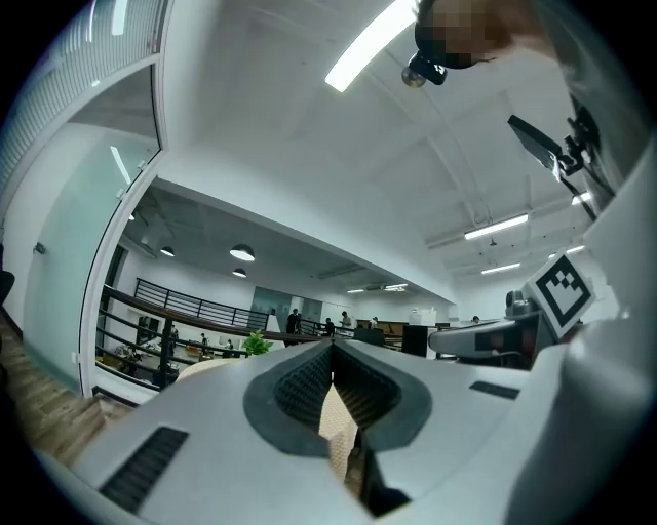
Measured point to point, the surface at x=445, y=254 and the surface at x=465, y=280 are 183 centimeters apart.
The depth of the surface at x=296, y=183 is 195 centimeters.
The surface at x=465, y=280 sits 472 centimeters from the camera.
